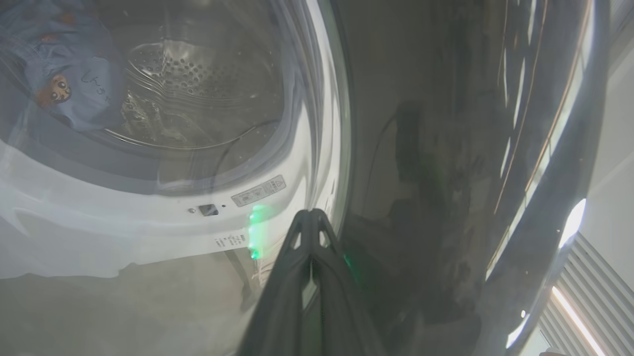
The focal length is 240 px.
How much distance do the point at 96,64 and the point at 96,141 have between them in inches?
3.46

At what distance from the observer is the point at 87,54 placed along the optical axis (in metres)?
0.251

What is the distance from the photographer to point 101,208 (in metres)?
0.279

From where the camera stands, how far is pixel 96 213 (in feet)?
0.911

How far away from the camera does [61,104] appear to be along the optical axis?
0.753ft

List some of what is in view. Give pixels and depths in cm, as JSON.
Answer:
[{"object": "clothes", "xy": [60, 84], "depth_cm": 22.9}]

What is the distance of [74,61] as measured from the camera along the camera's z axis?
0.239 meters

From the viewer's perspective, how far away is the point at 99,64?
26.3 cm

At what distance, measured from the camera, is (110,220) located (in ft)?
0.944

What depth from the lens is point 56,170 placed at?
0.231m

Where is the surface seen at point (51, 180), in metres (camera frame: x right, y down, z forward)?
(-0.274, 0.008, 0.235)

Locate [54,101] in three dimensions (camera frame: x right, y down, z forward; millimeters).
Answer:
(-263, -72, 226)
